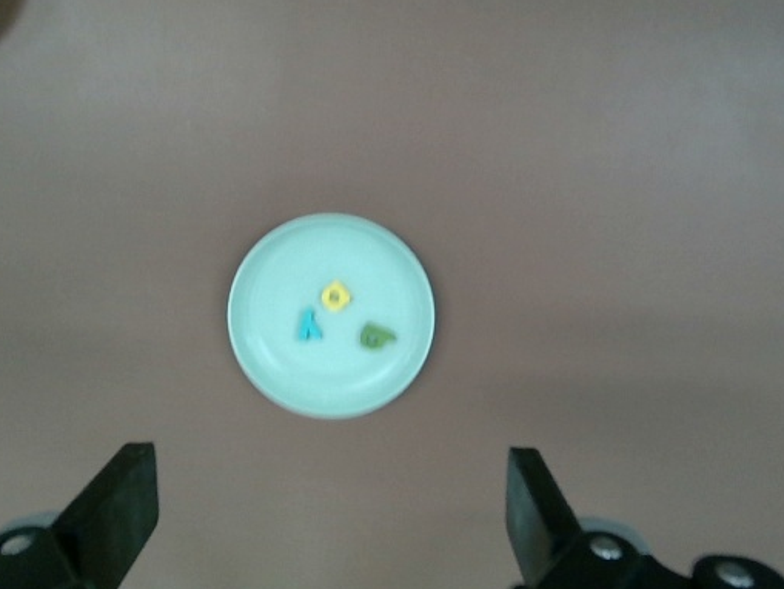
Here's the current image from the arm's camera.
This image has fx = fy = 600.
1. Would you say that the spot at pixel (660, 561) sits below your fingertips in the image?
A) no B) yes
B
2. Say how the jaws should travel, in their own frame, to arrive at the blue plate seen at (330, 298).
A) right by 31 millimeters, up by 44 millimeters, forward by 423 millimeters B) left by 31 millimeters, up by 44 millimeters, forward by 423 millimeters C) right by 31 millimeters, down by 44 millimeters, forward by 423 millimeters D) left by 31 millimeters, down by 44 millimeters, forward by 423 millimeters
D
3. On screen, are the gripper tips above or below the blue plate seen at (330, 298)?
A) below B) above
A
